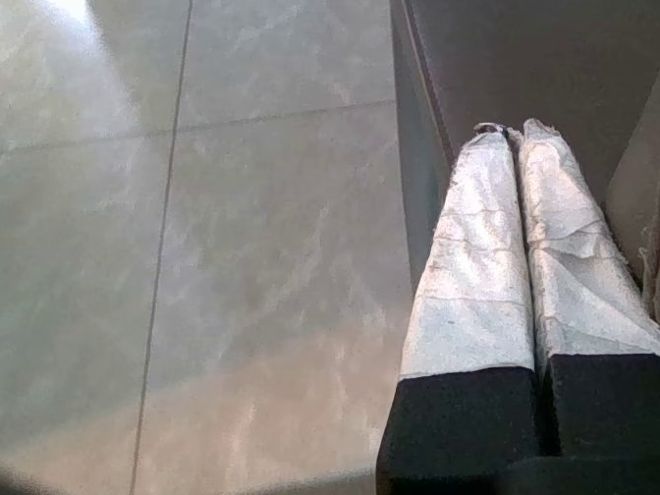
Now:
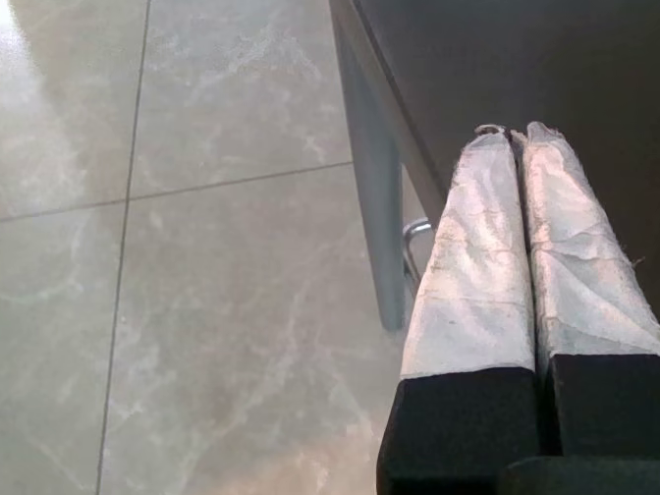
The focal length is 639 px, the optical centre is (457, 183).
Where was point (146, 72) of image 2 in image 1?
[192, 26]
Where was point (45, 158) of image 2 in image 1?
[103, 95]
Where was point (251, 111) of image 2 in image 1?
[285, 60]
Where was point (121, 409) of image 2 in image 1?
[168, 296]
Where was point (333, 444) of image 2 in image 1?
[351, 330]
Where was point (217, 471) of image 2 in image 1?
[249, 348]
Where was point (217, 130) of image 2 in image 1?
[254, 75]
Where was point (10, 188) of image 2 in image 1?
[72, 118]
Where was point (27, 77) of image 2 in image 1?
[87, 29]
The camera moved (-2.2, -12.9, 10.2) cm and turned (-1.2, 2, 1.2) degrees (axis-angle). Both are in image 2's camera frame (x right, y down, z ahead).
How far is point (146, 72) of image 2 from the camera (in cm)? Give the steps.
Same point in image 1: (192, 26)
Lens distortion: small
Without the rotation = (192, 26) rotated by (1.2, -2, -1.2) degrees = (160, 15)
Parallax in y = 15 - 72 = -57 px
Pixels from centre = 15 - 183 = -168 px
Depth = (focal length * move down - pixels from centre * move ahead) / parallax = (639 * (-12.9) - (-168) * 10.2) / (-57) = (-8243.1 - (-1713.6)) / (-57) = -6529.5 / (-57) = 114.6 cm
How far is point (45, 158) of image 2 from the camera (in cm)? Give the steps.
Same point in image 1: (103, 95)
Lens distortion: small
Without the rotation = (103, 95) rotated by (1.2, -2, -1.2) degrees = (70, 87)
Parallax in y = 87 - 158 = -71 px
Pixels from centre = 87 - 183 = -96 px
Depth = (focal length * move down - pixels from centre * move ahead) / parallax = (639 * (-12.9) - (-96) * 10.2) / (-71) = (-8243.1 - (-979.2)) / (-71) = -7263.9 / (-71) = 102.3 cm
